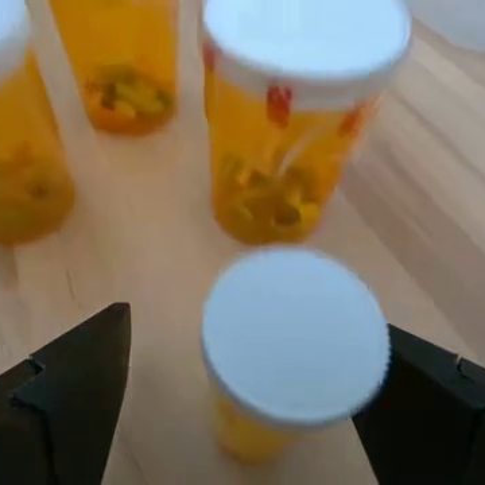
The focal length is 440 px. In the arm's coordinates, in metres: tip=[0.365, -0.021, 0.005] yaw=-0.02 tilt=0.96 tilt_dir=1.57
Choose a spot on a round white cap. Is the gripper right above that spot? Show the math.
Round white cap: pixel (318, 46)
Where the gripper would land: (234, 346)
Gap right in the picture: about 0.015 m
Gap up in the picture: about 0.036 m
Picture right, in the arm's axes = (cos(yaw), sin(yaw)) = (cos(-0.02), sin(-0.02)) = (1.000, -0.020)
Picture up, in the arm's axes = (-sin(yaw), cos(yaw)) = (0.020, 1.000)
Move = gap right * picture right + gap up * picture up = 0.015 * (1.000, -0.020) + 0.036 * (0.020, 1.000) = (0.016, 0.036) m
Goal = tip + move = (0.365, -0.021) + (0.016, 0.036) = (0.381, 0.015) m
Distance to move = sqrt(0.016^2 + 0.036^2) = 0.039 m
Lined up (within 0.02 m)? 0.039 >= 0.02, so no
